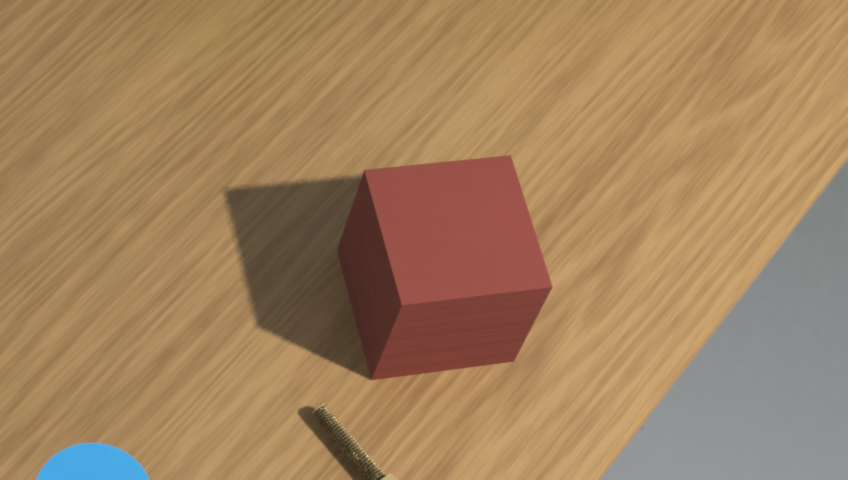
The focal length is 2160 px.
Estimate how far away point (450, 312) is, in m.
0.716
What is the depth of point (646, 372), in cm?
77.2
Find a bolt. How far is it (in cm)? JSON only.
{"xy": [349, 444], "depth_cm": 72.4}
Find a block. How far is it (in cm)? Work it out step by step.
Location: (442, 266)
Endpoints: (431, 163), (457, 368)
Apparent span = √((457 − 431)² + (368 − 163)²) = 207 px
Physical span ≈ 7.4 cm
Depth = focal length × physical span ÷ apparent span = 2160 × 7.4 ÷ 207 = 77.2 cm
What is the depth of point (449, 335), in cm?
73.1
